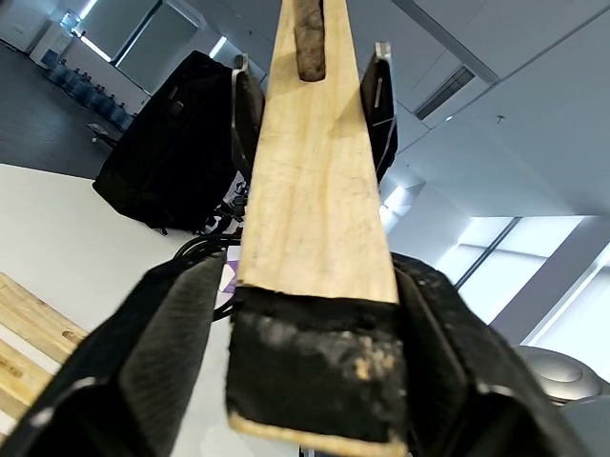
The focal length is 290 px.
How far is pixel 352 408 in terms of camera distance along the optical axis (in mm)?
62

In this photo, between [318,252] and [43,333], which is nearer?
[318,252]

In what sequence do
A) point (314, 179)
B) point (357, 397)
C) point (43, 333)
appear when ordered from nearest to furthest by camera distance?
point (357, 397) → point (314, 179) → point (43, 333)

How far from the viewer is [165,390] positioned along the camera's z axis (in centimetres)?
6.4

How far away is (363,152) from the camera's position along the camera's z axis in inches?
3.80

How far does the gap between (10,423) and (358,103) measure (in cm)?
33.4

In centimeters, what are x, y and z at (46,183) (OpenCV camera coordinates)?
(-51.2, -12.0, 56.8)

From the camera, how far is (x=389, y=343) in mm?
66

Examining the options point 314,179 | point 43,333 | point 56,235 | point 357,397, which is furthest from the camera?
point 56,235

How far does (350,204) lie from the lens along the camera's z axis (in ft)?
0.291

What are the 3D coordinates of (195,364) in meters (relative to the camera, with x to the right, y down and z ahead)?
(-0.029, 0.032, 0.076)

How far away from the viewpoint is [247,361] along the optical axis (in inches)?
2.60

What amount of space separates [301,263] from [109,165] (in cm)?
82.7

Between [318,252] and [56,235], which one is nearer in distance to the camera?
[318,252]

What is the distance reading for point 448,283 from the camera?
67 millimetres

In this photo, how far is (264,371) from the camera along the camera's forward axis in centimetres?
6.5

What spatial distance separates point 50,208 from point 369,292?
64.7 centimetres

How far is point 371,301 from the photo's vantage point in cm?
7.1

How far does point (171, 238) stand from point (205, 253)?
2.540 feet

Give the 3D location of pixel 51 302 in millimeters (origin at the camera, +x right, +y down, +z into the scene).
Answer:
(-307, 71, 348)

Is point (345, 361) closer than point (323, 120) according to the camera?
Yes

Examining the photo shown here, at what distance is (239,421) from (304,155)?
0.080 metres

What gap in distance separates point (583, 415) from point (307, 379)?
0.269m
